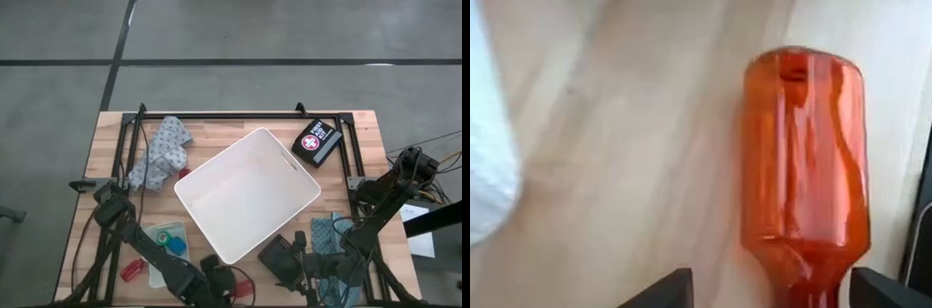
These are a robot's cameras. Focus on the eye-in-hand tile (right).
| end effector move to the bottle at <807, 181> (L/R, U/D, F/B) | Right: 12 mm, up: 18 mm and forward: 32 mm |
